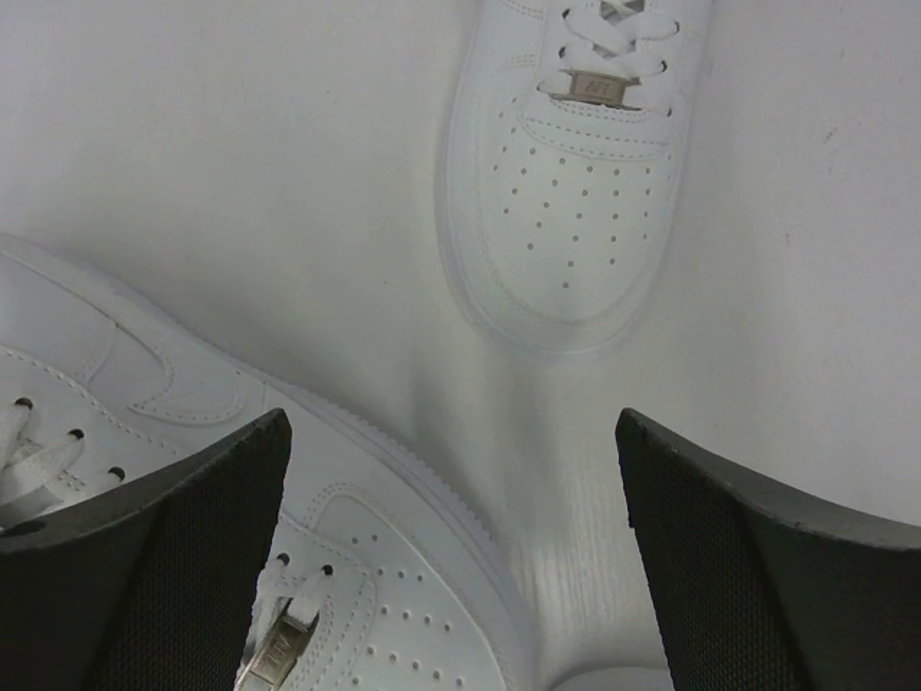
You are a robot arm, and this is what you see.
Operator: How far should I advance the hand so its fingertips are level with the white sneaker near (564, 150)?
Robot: 9.3 cm
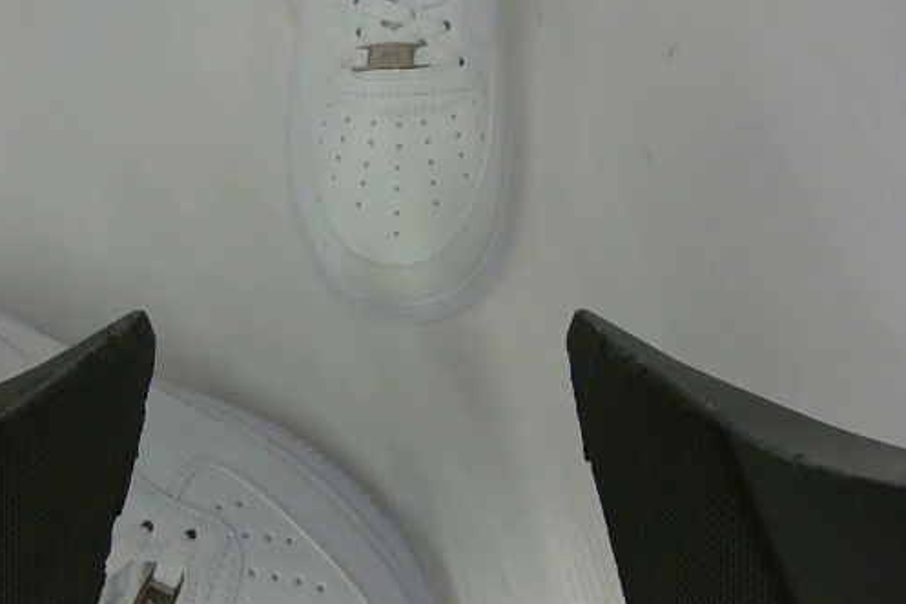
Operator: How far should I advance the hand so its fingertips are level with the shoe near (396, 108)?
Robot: 12.2 cm
